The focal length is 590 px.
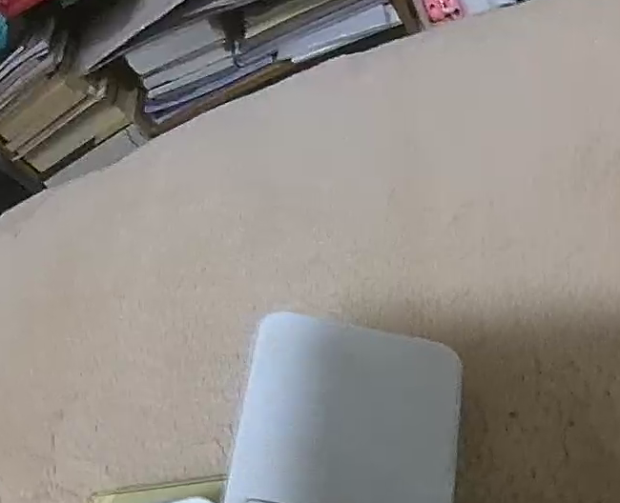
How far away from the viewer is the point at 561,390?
0.122 meters

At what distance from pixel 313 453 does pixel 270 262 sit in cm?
8.4

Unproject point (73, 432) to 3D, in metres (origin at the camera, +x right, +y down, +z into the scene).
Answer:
(-0.079, 0.057, 0.178)

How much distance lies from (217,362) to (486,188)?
0.308ft

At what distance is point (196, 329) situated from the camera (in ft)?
0.596

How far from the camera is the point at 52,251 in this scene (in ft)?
0.842

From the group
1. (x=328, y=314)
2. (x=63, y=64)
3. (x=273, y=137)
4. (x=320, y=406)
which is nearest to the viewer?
(x=320, y=406)

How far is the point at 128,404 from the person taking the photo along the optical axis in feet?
0.574

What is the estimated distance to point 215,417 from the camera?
6.23 inches

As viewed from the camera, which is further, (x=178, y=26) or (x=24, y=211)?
(x=178, y=26)

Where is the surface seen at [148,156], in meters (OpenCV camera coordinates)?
(-0.073, -0.046, 0.264)

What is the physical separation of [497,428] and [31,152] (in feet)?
3.153

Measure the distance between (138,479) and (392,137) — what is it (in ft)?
0.446

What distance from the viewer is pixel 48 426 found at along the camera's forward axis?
18.6 centimetres

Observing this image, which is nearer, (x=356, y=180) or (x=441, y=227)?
(x=441, y=227)

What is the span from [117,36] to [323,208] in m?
0.769

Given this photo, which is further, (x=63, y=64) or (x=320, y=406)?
(x=63, y=64)

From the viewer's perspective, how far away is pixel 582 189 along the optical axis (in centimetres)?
15.2

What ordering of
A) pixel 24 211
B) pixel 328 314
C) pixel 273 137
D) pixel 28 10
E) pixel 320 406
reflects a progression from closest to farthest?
1. pixel 320 406
2. pixel 328 314
3. pixel 273 137
4. pixel 24 211
5. pixel 28 10

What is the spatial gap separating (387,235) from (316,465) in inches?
3.16

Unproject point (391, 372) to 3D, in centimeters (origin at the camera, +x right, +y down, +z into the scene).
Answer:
(1.7, 2.5, 12.1)

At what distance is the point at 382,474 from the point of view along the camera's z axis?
0.357 ft

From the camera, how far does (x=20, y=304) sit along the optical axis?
0.797 feet
